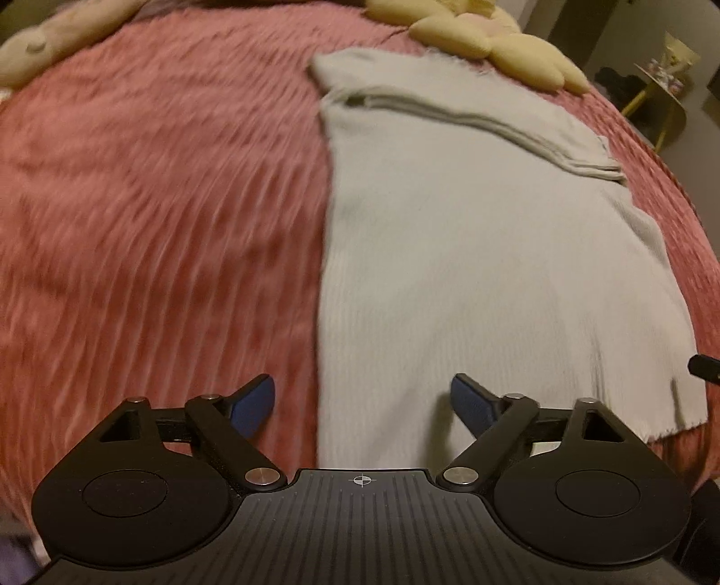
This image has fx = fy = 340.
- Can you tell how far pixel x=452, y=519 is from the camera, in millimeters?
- 49 mm
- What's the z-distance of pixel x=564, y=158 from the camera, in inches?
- 13.1 in
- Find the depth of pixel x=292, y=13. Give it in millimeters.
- 497 mm
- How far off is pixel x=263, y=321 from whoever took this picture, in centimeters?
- 18.3 cm
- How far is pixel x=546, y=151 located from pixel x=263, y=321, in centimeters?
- 35.2 cm
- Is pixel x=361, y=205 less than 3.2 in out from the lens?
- no
